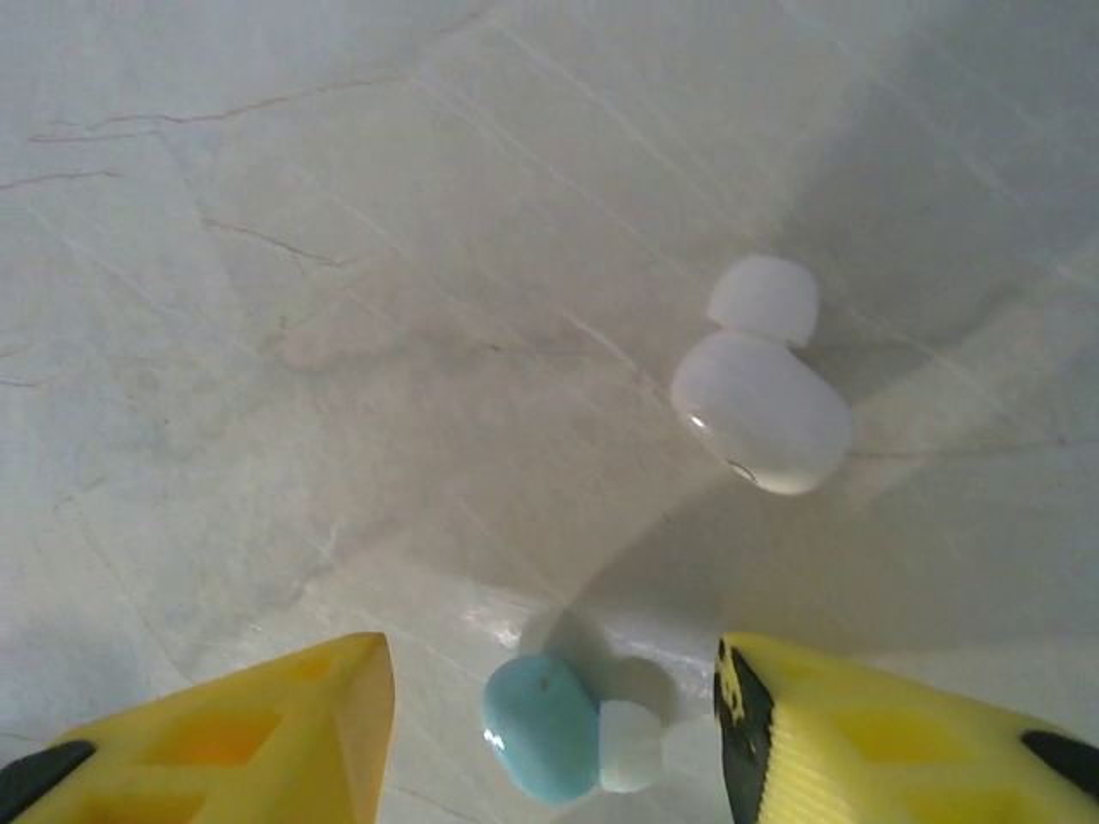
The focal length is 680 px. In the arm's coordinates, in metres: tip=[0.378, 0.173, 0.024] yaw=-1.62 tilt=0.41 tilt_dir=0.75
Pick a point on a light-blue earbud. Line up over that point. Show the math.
Light-blue earbud: pixel (553, 730)
Spot straight below the gripper: (574, 630)
Gap right in the picture ≈ 0.000 m
Gap up in the picture ≈ -0.011 m
Picture right, in the arm's axes = (cos(yaw), sin(yaw)) = (cos(-1.62), sin(-1.62)) = (-0.049, -0.999)
Picture up, in the arm's axes = (-sin(yaw), cos(yaw)) = (0.999, -0.049)
Move = gap right × picture right + gap up × picture up = 0.000 × (-0.049, -0.999) + (-0.011) × (0.999, -0.049) = (-0.011, 0.001) m
Goal = tip + move = (0.378, 0.173) + (-0.011, 0.001) = (0.367, 0.174) m
Length of the move = √((-0.011)² + 0.001²) = 0.011 m
Lined up before moving (within 0.02 m)? 0.011 < 0.02, so yes
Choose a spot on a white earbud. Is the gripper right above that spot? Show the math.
White earbud: pixel (761, 405)
Spot straight below the gripper: (574, 630)
Gap right in the picture ≈ 0.026 m
Gap up in the picture ≈ 0.038 m
Picture right, in the arm's axes = (cos(yaw), sin(yaw)) = (cos(-1.62), sin(-1.62)) = (-0.049, -0.999)
Picture up, in the arm's axes = (-sin(yaw), cos(yaw)) = (0.999, -0.049)
Move = gap right × picture right + gap up × picture up = 0.026 × (-0.049, -0.999) + 0.038 × (0.999, -0.049) = (0.037, -0.028) m
Goal = tip + move = (0.378, 0.173) + (0.037, -0.028) = (0.415, 0.145) m
Length of the move = √(0.037² + (-0.028)²) = 0.046 m
Lined up (within 0.02 m)? 0.046 ≥ 0.02, so no
